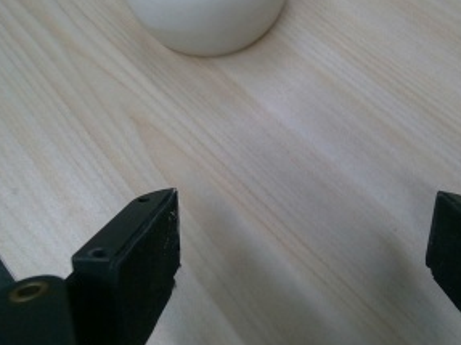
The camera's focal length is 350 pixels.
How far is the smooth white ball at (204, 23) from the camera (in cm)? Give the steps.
Real size ≈ 5.0 cm
Opposite edges: (142, 23), (272, 23)
Apparent size = 272 - 142 = 130 px
Depth = focal length × real size / apparent size = 350 × 5.0 / 130 = 13.5 cm
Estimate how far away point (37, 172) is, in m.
0.134
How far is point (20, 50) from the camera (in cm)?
15.3
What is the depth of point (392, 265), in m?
0.116
